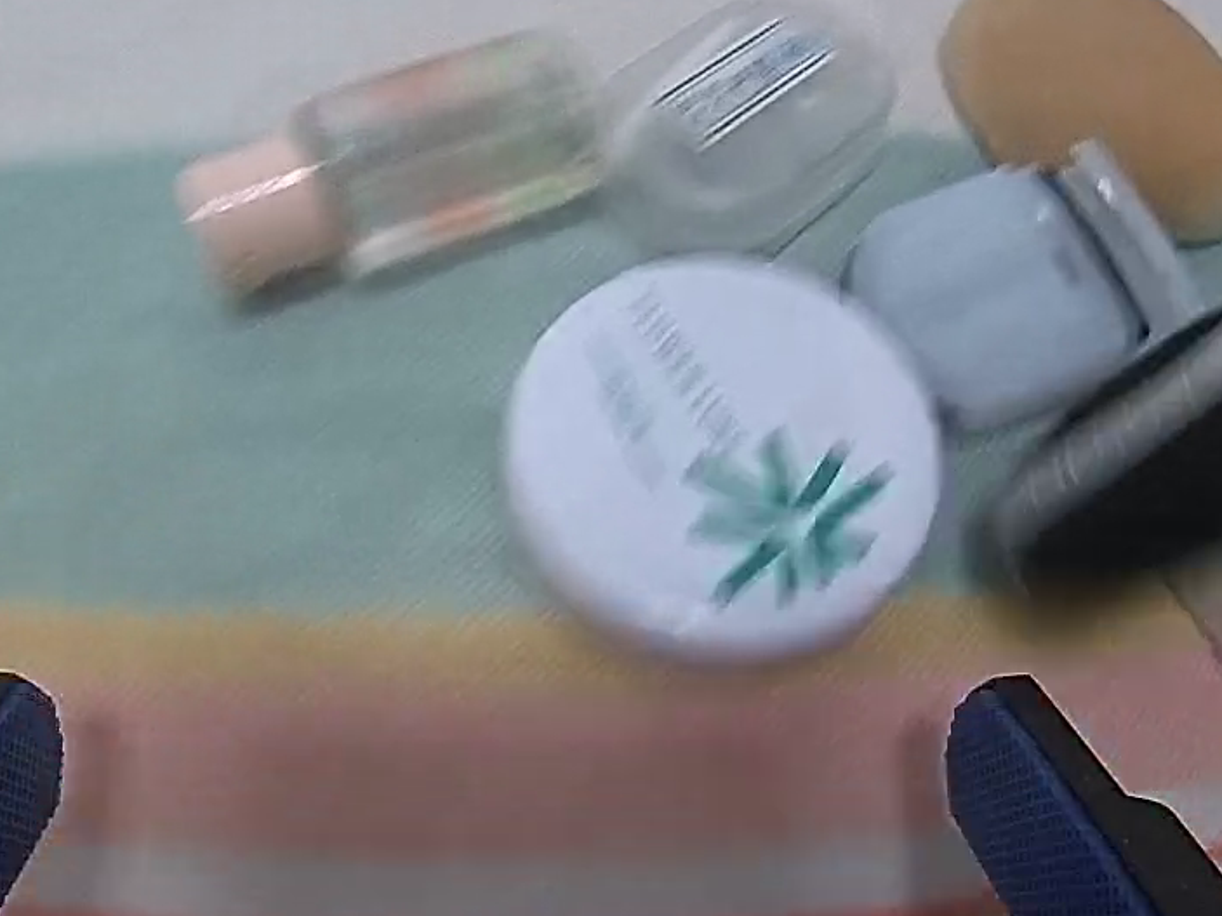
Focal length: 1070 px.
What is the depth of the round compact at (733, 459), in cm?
13.7
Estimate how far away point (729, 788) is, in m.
0.12
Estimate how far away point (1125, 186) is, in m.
0.15
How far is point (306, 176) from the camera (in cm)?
14.8
